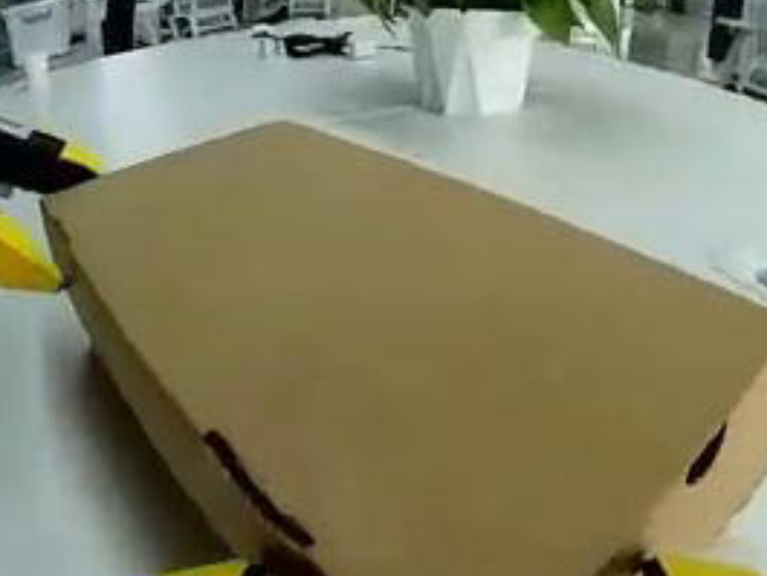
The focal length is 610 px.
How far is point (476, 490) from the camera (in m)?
0.113
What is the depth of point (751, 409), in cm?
13.9
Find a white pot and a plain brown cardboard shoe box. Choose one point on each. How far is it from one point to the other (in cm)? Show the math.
White pot: at (470, 50), depth ≈ 64.5 cm
Plain brown cardboard shoe box: at (438, 403), depth ≈ 13.3 cm
Offset across the image ≈ 30.4 cm
Depth offset = 64.5 − 13.3 = 51.2 cm
Straight-line distance = √(offset across the image² + depth offset²) = √(30.4² + 51.2²) = 59.5 cm
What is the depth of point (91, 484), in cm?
22.2
